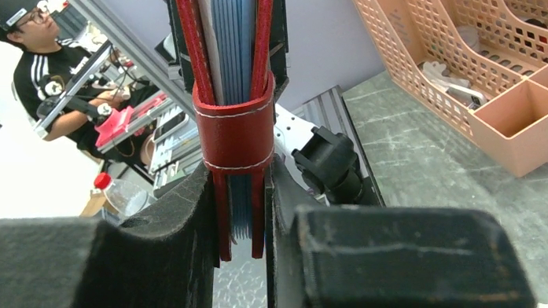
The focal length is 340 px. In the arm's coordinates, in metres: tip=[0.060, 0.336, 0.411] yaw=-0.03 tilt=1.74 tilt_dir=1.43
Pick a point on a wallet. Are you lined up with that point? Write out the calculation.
Wallet: at (237, 135)
Where the gripper would land, going straight down: below the image
Offset right in the image: about 0.020 m
Offset up in the image: about -0.029 m (measured in the arm's xy plane; from this camera angle, the point appears above the landing spot)
Image right, in the arm's axes = (cos(yaw), sin(yaw)) = (cos(-0.03), sin(-0.03)) = (1.000, -0.030)
Image up, in the arm's axes = (-sin(yaw), cos(yaw)) = (0.030, 1.000)
Move = offset right * image right + offset up * image up = 0.020 * (1.000, -0.030) + (-0.029) * (0.030, 1.000) = (0.019, -0.030) m
Target = tip + move = (0.060, 0.336) + (0.019, -0.030) = (0.079, 0.306) m
Length of the move = sqrt(0.019^2 + (-0.030)^2) = 0.036 m
Lined up (within 0.02 m)? 0.036 >= 0.02, so no
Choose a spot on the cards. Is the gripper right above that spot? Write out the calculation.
Cards: at (233, 25)
Where the gripper would land, going straight down: below the image
Offset right in the image: about 0.036 m
Offset up in the image: about -0.020 m (measured in the arm's xy plane; from this camera angle, the point appears above the landing spot)
Image right, in the arm's axes = (cos(yaw), sin(yaw)) = (cos(-0.03), sin(-0.03)) = (1.000, -0.030)
Image up, in the arm's axes = (-sin(yaw), cos(yaw)) = (0.030, 1.000)
Move = offset right * image right + offset up * image up = 0.036 * (1.000, -0.030) + (-0.020) * (0.030, 1.000) = (0.035, -0.021) m
Target = tip + move = (0.060, 0.336) + (0.035, -0.021) = (0.095, 0.315) m
Length of the move = sqrt(0.035^2 + (-0.021)^2) = 0.041 m
Lined up (within 0.02 m)? 0.041 >= 0.02, so no
